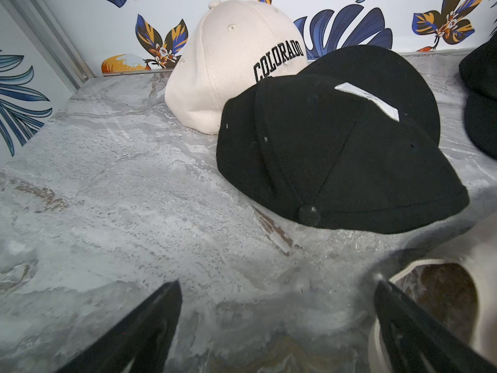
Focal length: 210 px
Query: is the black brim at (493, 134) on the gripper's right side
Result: yes
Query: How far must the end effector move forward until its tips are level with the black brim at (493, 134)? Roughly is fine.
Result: 16 centimeters more.
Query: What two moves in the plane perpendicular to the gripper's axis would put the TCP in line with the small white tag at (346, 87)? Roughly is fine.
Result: Move 5 centimeters to the right and 7 centimeters up.
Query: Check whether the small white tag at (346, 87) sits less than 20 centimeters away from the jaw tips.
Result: yes
